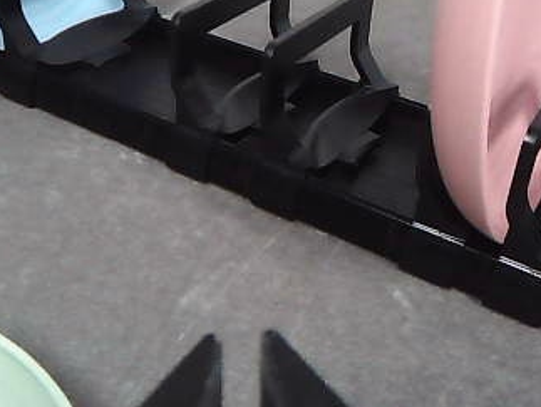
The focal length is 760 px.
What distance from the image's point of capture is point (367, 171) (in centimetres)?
37.7

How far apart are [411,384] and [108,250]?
134mm

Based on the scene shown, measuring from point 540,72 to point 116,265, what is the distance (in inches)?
9.11

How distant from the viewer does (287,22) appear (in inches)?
16.76

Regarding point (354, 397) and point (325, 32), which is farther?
point (325, 32)

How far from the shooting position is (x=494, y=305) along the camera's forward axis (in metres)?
0.31

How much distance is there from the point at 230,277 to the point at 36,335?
0.264 feet

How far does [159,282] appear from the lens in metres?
0.31

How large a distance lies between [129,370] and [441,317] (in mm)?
125

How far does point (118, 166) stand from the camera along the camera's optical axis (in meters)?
0.37

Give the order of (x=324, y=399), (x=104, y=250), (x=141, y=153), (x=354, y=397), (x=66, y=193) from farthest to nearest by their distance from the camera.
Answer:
(x=141, y=153) → (x=66, y=193) → (x=104, y=250) → (x=354, y=397) → (x=324, y=399)

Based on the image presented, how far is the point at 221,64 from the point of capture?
453mm

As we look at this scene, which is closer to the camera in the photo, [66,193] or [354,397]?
[354,397]

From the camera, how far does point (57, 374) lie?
264 mm

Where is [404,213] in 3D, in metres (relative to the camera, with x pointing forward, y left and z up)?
(0.354, -0.062, -0.005)

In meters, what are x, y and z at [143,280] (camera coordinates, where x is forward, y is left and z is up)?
(0.306, 0.052, -0.031)

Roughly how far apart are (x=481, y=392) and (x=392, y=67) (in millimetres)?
266

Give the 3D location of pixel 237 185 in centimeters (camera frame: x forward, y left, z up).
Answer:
(35.9, 1.6, 0.9)

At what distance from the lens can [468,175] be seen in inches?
10.12

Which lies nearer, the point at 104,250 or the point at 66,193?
the point at 104,250

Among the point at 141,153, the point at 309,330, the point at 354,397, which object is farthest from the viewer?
the point at 141,153

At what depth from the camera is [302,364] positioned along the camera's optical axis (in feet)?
0.33

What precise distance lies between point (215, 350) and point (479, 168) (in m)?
0.17
